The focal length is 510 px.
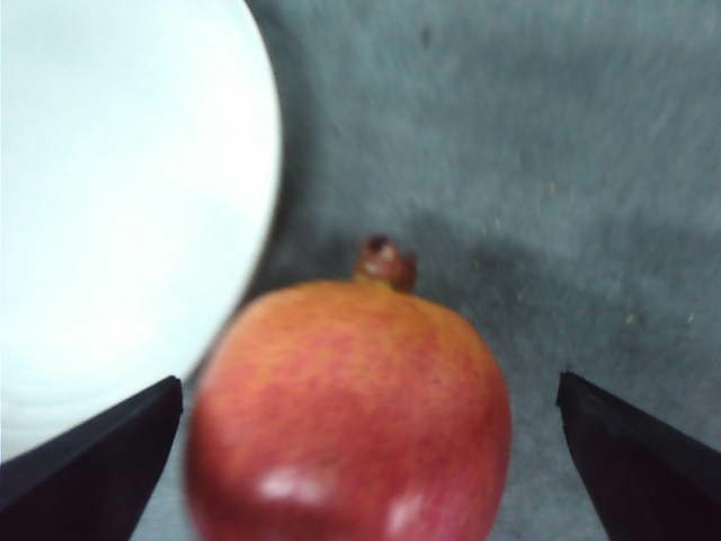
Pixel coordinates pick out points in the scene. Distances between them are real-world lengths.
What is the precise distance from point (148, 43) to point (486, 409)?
0.574ft

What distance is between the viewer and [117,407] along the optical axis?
10.3cm

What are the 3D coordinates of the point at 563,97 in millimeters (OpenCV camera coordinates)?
(60, -53, 159)

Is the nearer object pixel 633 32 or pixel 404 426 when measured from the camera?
pixel 404 426

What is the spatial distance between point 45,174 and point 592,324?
200mm

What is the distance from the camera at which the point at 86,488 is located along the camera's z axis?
0.08 meters

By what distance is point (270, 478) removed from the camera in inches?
3.62

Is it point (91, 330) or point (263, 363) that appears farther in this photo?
point (91, 330)

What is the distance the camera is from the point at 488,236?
160mm

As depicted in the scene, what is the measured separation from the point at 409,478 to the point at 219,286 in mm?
98

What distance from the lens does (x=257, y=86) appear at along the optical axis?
162 millimetres

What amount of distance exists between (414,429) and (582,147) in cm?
10.9

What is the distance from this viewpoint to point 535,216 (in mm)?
158

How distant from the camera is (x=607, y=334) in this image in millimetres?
151

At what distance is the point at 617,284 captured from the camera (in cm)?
15.1

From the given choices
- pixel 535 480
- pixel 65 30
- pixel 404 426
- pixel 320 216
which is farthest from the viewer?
pixel 65 30

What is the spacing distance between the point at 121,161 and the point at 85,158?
1.6 centimetres

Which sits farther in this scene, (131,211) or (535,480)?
(131,211)

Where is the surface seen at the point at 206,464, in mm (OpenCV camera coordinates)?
(-31, 37, 97)

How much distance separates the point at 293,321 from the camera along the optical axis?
0.340ft

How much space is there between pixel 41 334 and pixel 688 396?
0.21 meters

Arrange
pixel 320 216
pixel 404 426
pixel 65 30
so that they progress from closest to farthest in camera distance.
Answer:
1. pixel 404 426
2. pixel 320 216
3. pixel 65 30

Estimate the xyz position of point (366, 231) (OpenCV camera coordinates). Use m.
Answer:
(-0.001, -0.012, 0.169)
